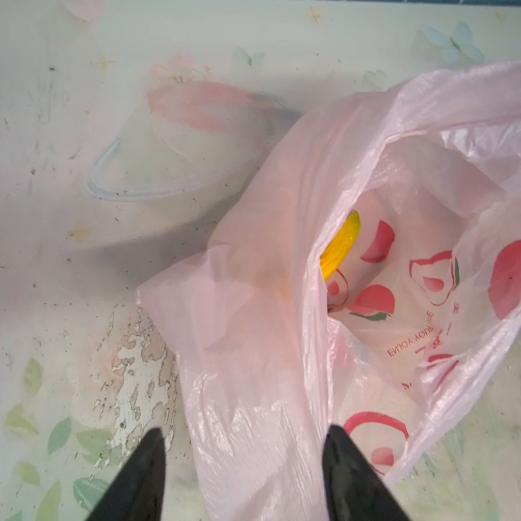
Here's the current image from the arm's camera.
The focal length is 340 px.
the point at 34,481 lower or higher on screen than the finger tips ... lower
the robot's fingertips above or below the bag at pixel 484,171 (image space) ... below
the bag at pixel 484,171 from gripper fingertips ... 10 inches
